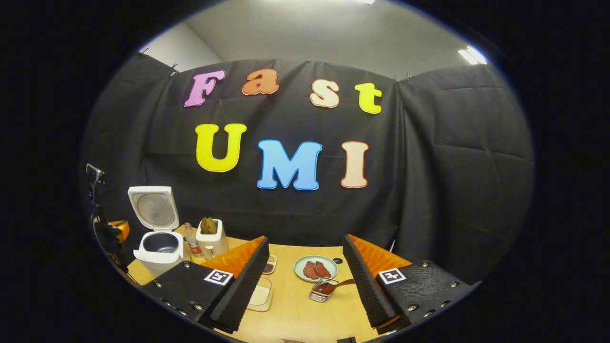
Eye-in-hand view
- Could you estimate how far the wooden spoon at (339, 285) is from the camera, in cm? Roughly is fine.
= 37
- Is the gap between the camera and the pale green plate at (315, 268) smaller than 89 cm?
= yes
- Pixel (292, 119) nearer to the lens than the white toaster at (212, 240)?
= no
- Hey, which is nearer the camera, pixel (426, 184) or pixel (328, 243)?
= pixel (426, 184)
- Pick the nearer of pixel (236, 232) and pixel (289, 288).
= pixel (289, 288)
- So how far away from us is pixel (321, 170) in this picture, in cm? Roughly is fine.
= 84
- Depth to pixel (338, 147), please. Report lengths in cm. Roughly is fine.
= 83
- how far between the white toaster at (212, 240) and the wooden spoon at (339, 285)
Report lengths in cm. Roughly is fine.
= 53
